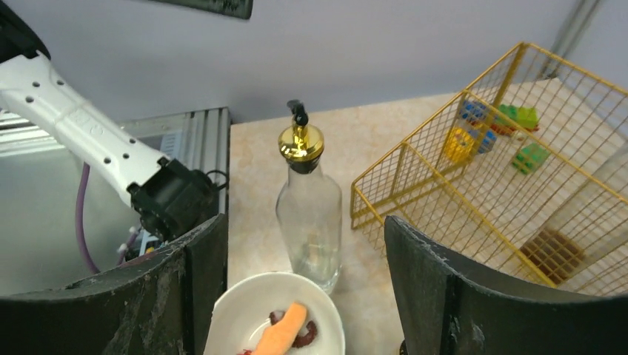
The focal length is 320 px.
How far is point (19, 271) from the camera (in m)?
0.471
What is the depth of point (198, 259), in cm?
10.9
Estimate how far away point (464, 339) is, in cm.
7.2
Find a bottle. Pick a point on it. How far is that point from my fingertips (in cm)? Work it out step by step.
Where the fingertips would meet: at (305, 224), depth ≈ 14.9 cm
Bottle: at (308, 207), depth ≈ 28.7 cm
Ahead = object depth - fingertip depth = 28.7 - 14.9 = 13.8 cm
Right of the fingertips ≈ -0.1 cm
Down from the fingertips ≈ 0.4 cm
Total distance = √(ahead² + right² + down²) = √(13.8² + (-0.1)² + 0.4²) = 13.8 cm
